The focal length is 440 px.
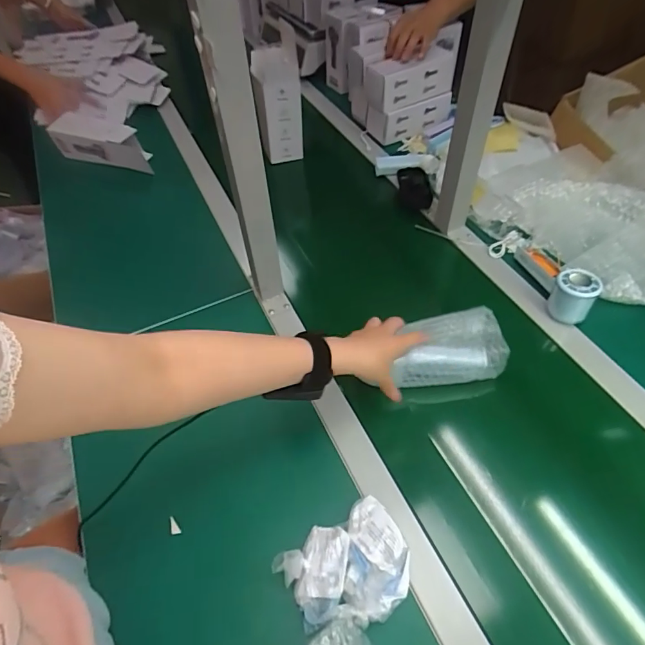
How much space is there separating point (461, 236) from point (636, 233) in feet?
0.881

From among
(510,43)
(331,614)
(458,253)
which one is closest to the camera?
(331,614)

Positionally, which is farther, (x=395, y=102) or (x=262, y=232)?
(x=395, y=102)

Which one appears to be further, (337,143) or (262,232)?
(337,143)

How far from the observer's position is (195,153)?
1.017 m

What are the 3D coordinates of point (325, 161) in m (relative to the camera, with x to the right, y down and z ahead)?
(0.007, -0.367, 1.003)

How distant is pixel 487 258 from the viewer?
0.744 metres

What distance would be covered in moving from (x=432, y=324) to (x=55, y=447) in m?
1.108

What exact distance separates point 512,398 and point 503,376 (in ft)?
0.167

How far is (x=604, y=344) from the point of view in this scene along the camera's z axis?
0.637m

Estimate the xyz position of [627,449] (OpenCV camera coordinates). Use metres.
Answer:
(0.562, 0.234, 0.812)

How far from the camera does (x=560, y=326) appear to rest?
64.5cm

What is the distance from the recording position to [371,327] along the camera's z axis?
0.553 meters

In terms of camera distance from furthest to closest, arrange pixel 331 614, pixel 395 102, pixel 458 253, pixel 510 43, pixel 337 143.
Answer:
pixel 337 143 → pixel 395 102 → pixel 458 253 → pixel 510 43 → pixel 331 614

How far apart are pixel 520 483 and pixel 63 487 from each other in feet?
3.690

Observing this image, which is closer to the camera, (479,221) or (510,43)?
(510,43)

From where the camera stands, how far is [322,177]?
100.0cm

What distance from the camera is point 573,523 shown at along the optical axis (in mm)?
887

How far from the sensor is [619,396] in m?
0.599

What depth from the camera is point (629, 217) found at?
0.730 m

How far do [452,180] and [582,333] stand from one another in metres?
0.315

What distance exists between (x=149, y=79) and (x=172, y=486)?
1.016 m

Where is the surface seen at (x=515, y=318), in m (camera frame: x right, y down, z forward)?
(0.333, -0.006, 0.760)
